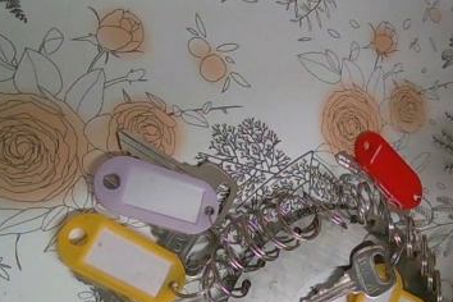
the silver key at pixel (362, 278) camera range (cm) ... 24
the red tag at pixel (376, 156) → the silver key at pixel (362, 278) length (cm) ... 6
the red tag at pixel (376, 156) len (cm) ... 5
